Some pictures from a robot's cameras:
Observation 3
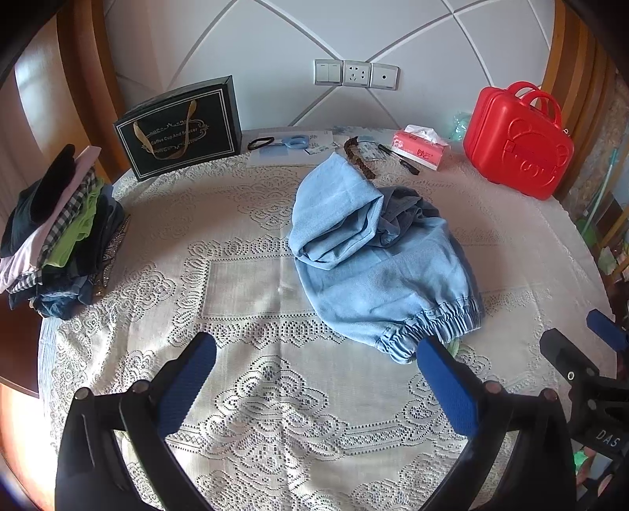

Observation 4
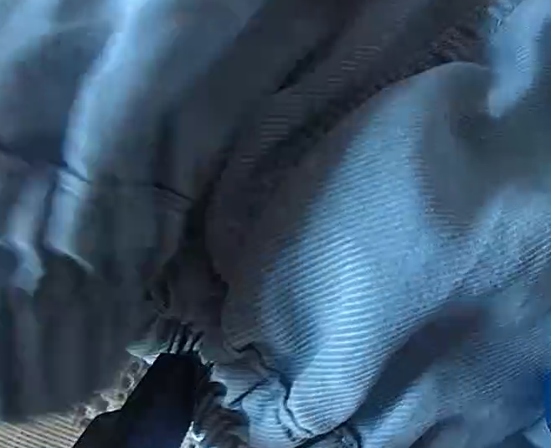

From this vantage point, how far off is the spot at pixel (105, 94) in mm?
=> 81 mm
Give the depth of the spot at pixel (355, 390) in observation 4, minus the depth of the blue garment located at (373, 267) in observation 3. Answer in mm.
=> -165 mm
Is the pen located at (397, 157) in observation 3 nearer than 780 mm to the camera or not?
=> yes
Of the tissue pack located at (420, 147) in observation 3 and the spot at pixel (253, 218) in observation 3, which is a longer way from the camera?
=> the tissue pack located at (420, 147) in observation 3
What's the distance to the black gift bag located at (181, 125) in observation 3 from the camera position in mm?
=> 380 mm
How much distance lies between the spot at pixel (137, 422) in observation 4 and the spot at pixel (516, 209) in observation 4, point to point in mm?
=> 77 mm
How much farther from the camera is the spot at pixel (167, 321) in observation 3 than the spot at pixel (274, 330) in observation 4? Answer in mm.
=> 183 mm
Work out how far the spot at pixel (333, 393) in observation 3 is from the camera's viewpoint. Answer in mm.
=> 234 mm
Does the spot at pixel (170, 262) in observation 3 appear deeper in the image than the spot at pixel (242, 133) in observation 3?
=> no
